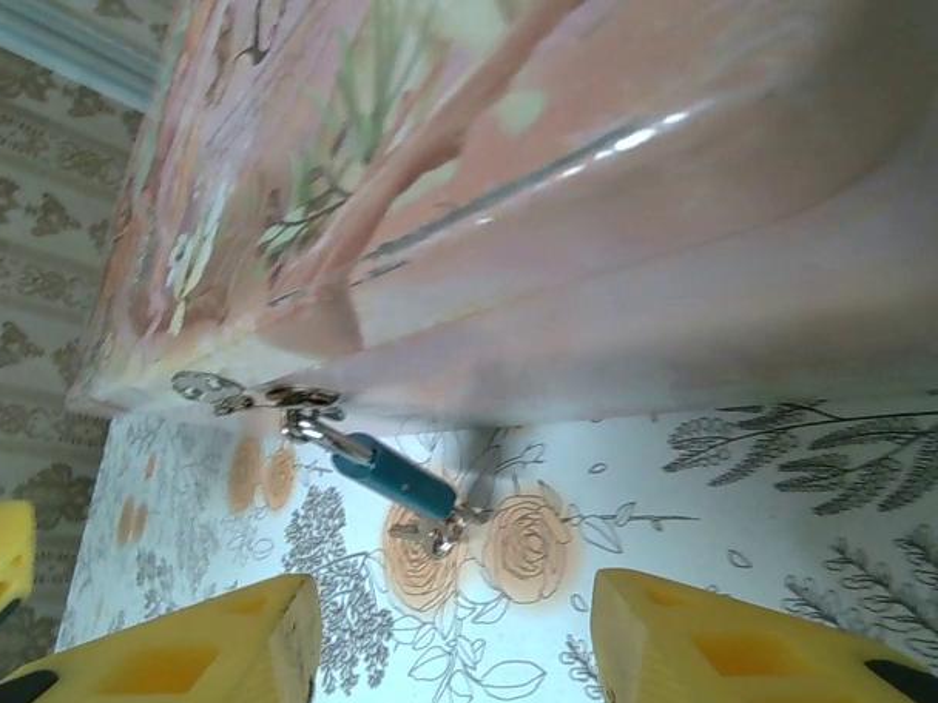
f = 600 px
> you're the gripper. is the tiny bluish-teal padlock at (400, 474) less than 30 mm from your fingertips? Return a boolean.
False
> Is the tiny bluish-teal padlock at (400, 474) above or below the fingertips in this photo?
Above
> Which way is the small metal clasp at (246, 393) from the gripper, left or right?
left
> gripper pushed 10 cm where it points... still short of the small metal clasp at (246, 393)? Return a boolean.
False
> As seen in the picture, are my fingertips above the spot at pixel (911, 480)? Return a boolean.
False
